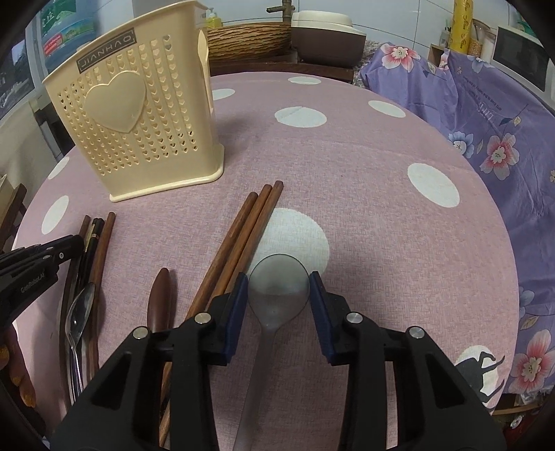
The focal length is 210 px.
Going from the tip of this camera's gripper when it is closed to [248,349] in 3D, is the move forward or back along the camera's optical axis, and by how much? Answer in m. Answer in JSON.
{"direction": "back", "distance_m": 0.022}

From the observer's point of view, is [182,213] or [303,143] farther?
[303,143]

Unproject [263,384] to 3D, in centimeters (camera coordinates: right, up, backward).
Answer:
(-0.8, -9.0, -9.4)

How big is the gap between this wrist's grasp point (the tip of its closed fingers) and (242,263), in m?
0.028

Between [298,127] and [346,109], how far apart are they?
0.109 m

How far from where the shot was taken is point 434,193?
18.0 centimetres

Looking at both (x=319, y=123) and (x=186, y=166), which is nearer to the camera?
(x=186, y=166)

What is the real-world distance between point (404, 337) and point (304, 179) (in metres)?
0.153

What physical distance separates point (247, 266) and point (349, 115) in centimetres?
26.8

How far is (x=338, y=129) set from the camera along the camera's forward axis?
247 mm

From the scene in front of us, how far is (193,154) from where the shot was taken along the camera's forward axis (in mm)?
165

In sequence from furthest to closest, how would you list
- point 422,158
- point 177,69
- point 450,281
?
point 422,158
point 450,281
point 177,69

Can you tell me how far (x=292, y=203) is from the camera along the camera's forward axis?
0.564 ft

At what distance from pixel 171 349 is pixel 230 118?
28.8cm

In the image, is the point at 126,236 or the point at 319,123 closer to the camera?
the point at 126,236

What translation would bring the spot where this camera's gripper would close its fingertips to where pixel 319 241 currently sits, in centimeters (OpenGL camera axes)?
(2.8, 2.4, -2.1)

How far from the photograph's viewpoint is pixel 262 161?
0.207 meters

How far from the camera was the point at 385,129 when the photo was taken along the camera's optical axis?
255mm

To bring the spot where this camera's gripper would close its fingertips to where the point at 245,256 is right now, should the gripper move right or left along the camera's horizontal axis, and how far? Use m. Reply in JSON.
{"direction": "left", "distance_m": 0.023}

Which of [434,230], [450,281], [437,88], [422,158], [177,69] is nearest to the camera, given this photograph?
[177,69]

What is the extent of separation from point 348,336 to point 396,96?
68.9cm

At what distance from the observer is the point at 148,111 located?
0.121 metres

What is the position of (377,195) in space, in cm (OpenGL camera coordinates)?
(9.0, 2.6, -17.7)

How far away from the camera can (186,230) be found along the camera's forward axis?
158 mm

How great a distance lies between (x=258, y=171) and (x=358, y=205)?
9.7 centimetres

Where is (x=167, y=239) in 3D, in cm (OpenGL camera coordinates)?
(-8.8, -1.2, -15.3)

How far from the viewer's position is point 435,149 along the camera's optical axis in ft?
0.768
